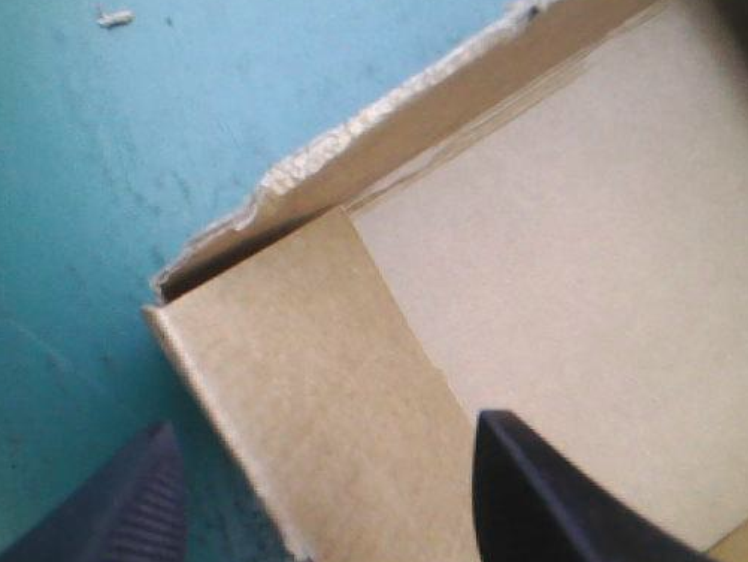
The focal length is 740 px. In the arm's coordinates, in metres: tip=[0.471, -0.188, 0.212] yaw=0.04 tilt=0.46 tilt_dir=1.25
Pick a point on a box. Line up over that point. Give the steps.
Box: pixel (554, 232)
Spot straight below the gripper: (259, 398)
Error right in the picture ≈ 0.107 m
Error up in the picture ≈ 0.055 m
Picture right, in the arm's axes = (cos(yaw), sin(yaw)) = (cos(0.04), sin(0.04)) = (0.999, 0.040)
Picture up, in the arm's axes = (-sin(yaw), cos(yaw)) = (-0.040, 0.999)
Move = error right · picture right + error up · picture up = 0.107 · (0.999, 0.040) + 0.055 · (-0.040, 0.999) = (0.105, 0.059) m
Target = tip + move = (0.471, -0.188) + (0.105, 0.059) = (0.576, -0.129) m
Length of the move = √(0.105² + 0.059²) = 0.120 m
Lined up already (within 0.02 m)? 0.120 ≥ 0.02, so no
